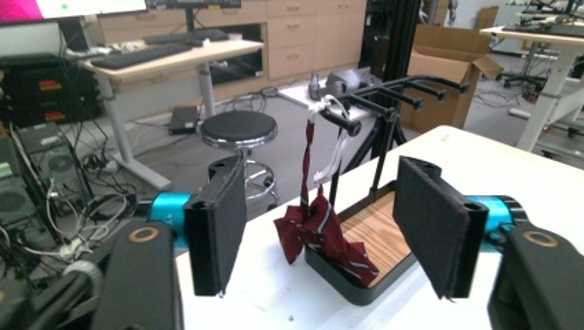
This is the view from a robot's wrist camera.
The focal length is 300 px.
Prompt: What distance separates point 22,41 from the camera in centimetres? A rough figure will do. Digits only.
Response: 196

Prompt: Is it point 128,57 or point 376,206 that's closer to the camera?
Response: point 376,206

Prompt: Which of point 464,134 or point 204,55 is the shorter distance from the camera?
Response: point 464,134

Prompt: how far point 204,55 from point 22,41
I need it in centimetres. A rough figure will do. Digits only.
Response: 157

Prompt: Give me the range from the camera to point 296,135. I need it in centimetres. A rough figure will do. Digits only.
Response: 209

Prompt: I need to know: is point 303,84 over 400 cm from the camera? Reply YES or NO.
Response: NO

